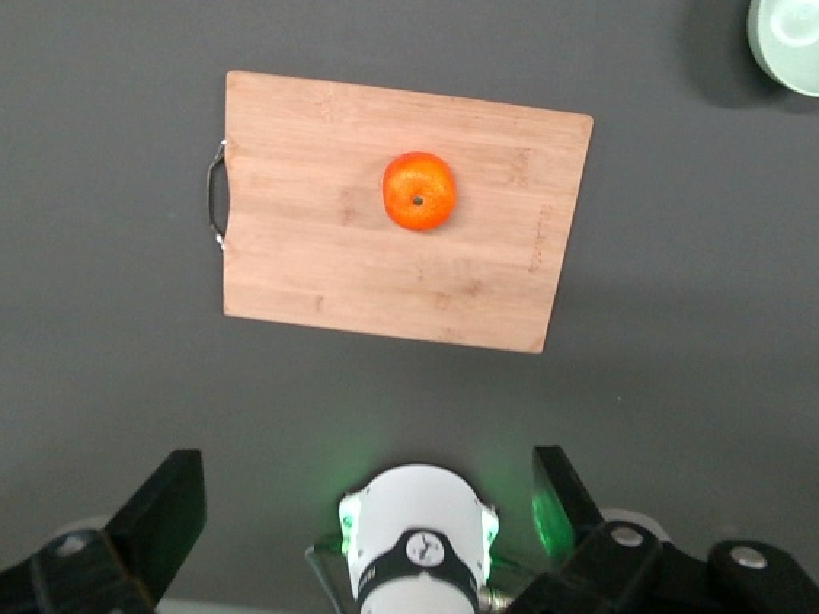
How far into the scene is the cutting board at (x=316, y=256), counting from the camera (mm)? Maybe 552 mm.
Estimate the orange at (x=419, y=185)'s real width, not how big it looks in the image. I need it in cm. Around 6.2 cm, I'd say.
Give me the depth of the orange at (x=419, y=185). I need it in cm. Close to 47.1 cm.
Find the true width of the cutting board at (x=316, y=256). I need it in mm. Around 324 mm, I'd say.
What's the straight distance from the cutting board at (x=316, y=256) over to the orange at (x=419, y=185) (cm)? My estimate is 14.1 cm.
